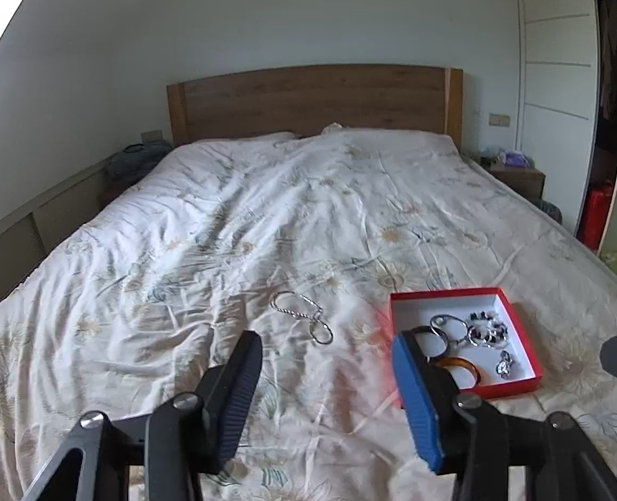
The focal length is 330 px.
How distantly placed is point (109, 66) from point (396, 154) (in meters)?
1.97

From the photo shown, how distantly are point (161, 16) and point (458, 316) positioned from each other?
2.30m

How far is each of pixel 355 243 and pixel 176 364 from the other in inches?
19.04

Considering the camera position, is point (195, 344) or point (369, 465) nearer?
point (369, 465)

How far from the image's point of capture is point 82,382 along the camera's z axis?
1.327 ft

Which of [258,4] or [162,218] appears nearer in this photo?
[162,218]

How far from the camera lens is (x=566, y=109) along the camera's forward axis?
130.6 cm

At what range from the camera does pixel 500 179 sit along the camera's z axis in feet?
5.50

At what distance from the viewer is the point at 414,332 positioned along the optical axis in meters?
0.49

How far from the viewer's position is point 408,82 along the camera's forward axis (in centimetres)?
174.8

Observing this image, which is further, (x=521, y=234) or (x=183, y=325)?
(x=521, y=234)

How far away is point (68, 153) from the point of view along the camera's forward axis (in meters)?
1.45

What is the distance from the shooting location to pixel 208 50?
1.73 meters

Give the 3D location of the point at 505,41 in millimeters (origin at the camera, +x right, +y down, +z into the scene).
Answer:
(1290, -1416, 1582)

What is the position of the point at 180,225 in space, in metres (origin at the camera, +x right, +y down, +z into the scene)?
(-0.386, -0.076, 0.937)

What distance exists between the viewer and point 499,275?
1.931 ft

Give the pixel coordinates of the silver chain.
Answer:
(302, 312)

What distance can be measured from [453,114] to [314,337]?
1855mm
